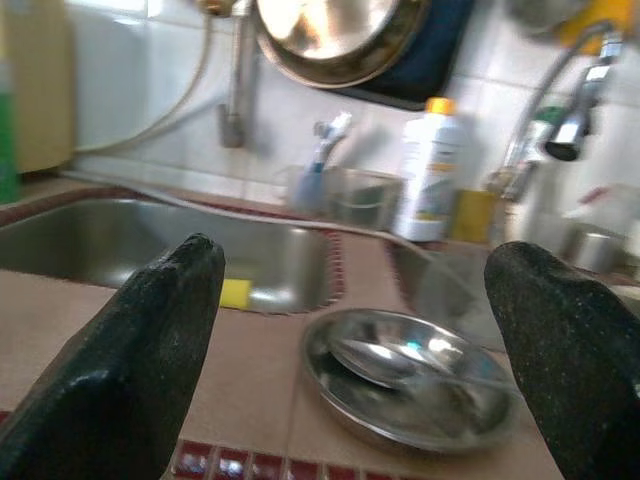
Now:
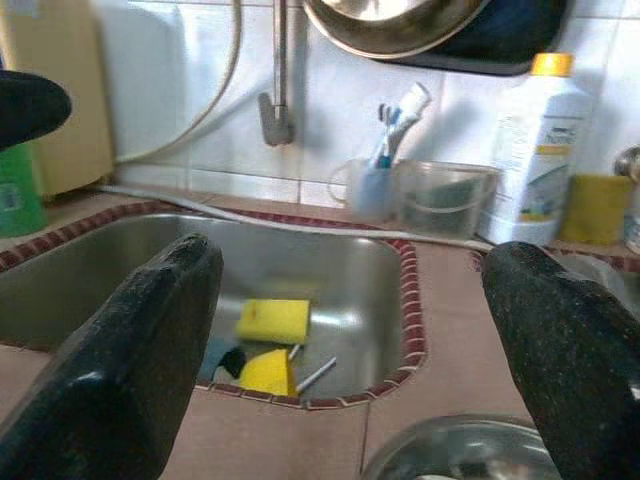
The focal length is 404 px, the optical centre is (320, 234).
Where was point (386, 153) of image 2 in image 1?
[319, 161]
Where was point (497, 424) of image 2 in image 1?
[385, 311]
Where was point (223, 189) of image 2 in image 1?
[176, 182]
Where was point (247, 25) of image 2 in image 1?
[211, 46]
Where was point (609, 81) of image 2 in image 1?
[478, 122]
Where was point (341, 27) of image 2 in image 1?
[287, 59]
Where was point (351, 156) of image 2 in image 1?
[290, 162]
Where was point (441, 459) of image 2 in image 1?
[352, 327]
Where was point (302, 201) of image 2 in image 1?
[247, 197]
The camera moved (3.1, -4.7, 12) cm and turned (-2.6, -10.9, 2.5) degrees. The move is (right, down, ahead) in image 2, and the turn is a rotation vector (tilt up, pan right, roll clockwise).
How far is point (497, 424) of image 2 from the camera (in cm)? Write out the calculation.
In image 1: (385, 311)
Lens distortion: small
Without the rotation = (385, 311) rotated by (2.6, 10.9, -2.5) degrees = (470, 291)
Shift in y = 291 − 424 = -133 px
Pixels from centre = 291 − 234 = 57 px
Depth = (focal length × move down − pixels from centre × move ahead) / shift = (404 × (-4.7) − 57 × 12) / (-133) = (-1898.8 − 684) / (-133) = -2582.8 / (-133) = 19.4 cm
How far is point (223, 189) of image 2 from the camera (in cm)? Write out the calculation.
In image 1: (176, 182)
Lens distortion: small
Without the rotation = (176, 182) rotated by (2.6, 10.9, -2.5) degrees = (255, 171)
Shift in x = 255 − 223 = 32 px
Pixels from centre = 255 − 320 = -65 px
Depth = (focal length × move right − pixels from centre × move ahead) / shift = (404 × 3.1 − (-65) × 12) / 32 = (1252.4 − (-780)) / 32 = 2032.4 / 32 = 63.5 cm
